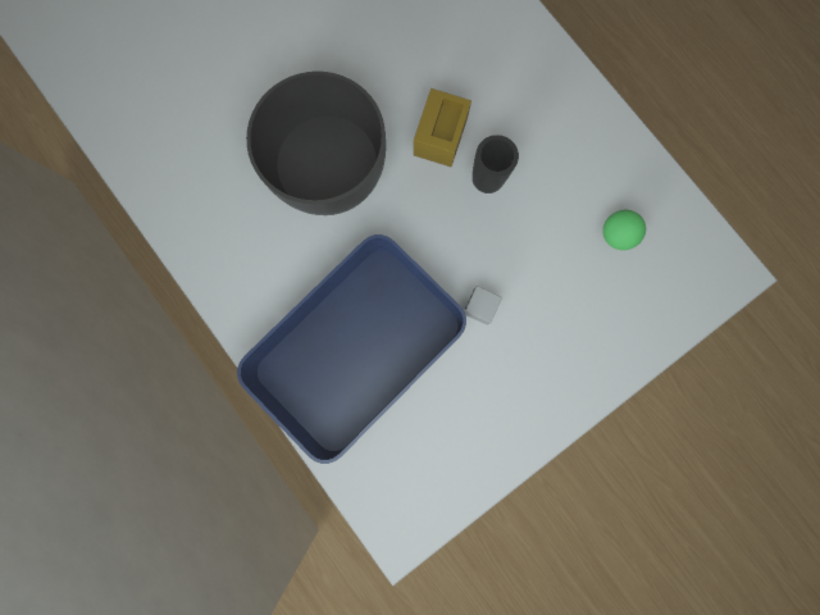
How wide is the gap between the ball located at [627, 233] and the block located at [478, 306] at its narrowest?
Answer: 129 millimeters
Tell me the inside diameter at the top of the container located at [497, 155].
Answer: 33 millimeters
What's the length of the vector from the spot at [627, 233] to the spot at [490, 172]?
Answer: 155 millimeters
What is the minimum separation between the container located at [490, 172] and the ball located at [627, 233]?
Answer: 113 millimeters
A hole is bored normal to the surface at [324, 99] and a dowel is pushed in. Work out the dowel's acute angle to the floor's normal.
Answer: 81 deg
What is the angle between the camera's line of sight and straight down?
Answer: 7 deg
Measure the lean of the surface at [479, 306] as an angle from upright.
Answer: 90 deg
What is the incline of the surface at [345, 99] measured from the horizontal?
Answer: 83 deg
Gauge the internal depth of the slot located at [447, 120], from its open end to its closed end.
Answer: 13 millimeters
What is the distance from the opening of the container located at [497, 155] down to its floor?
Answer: 58 millimeters
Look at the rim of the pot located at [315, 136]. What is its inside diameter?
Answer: 129 millimeters
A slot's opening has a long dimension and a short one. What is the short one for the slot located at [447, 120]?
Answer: 23 millimeters
